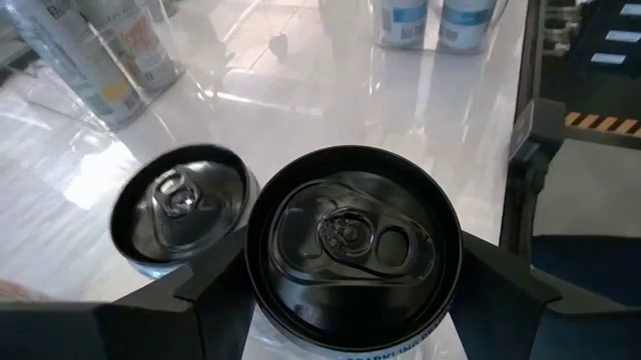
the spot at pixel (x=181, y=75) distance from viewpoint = 45.2cm
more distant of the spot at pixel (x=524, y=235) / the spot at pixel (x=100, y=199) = The spot at pixel (x=100, y=199)
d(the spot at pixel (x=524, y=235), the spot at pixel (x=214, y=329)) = 26.1cm
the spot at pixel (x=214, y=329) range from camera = 6.6cm
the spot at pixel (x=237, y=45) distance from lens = 48.3cm
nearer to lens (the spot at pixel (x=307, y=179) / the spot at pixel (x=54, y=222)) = The spot at pixel (x=307, y=179)
